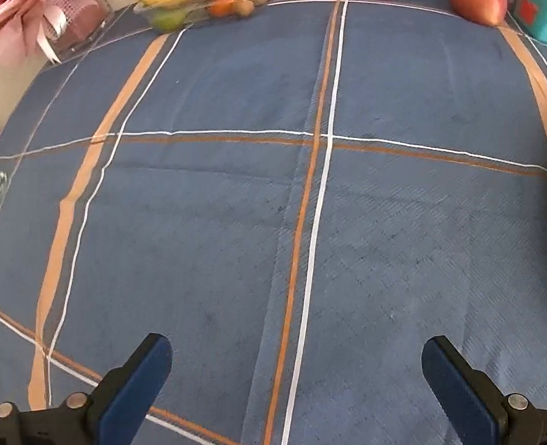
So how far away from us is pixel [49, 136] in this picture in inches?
12.4 inches
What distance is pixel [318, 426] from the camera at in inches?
5.4 inches
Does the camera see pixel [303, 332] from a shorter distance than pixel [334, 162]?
yes
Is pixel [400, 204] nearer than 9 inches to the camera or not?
yes
